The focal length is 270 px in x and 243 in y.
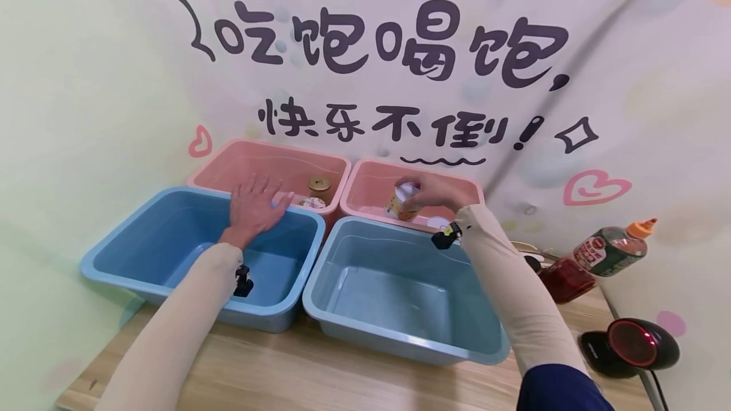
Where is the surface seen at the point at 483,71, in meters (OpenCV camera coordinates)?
(0.212, -0.270, 0.496)

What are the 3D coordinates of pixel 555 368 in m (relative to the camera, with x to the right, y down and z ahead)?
(0.189, 0.179, 0.272)

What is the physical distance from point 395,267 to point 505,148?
15.21 inches

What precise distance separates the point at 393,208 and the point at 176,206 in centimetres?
44.4

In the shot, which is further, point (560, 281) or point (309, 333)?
point (560, 281)

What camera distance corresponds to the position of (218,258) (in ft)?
1.253

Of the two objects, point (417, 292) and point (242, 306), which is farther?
point (417, 292)

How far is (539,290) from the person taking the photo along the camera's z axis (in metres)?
0.327

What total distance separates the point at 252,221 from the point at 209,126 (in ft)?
0.962

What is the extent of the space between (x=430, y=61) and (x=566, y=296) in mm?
639

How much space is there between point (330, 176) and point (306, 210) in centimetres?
21.3

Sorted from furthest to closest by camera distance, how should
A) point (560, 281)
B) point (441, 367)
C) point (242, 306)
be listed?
point (560, 281) > point (441, 367) > point (242, 306)

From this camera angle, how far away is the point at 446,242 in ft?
1.471

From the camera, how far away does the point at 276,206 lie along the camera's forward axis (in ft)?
1.712

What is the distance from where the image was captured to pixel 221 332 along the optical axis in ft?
1.715

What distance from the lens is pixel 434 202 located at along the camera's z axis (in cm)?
47.6

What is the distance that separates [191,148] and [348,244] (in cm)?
39.6

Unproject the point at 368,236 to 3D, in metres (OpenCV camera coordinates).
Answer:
(0.003, 0.072, 0.576)

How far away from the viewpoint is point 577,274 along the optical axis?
1.927 feet

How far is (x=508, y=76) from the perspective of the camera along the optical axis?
482 millimetres

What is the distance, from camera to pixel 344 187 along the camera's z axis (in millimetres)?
625

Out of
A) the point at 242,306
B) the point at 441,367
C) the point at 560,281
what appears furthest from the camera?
the point at 560,281
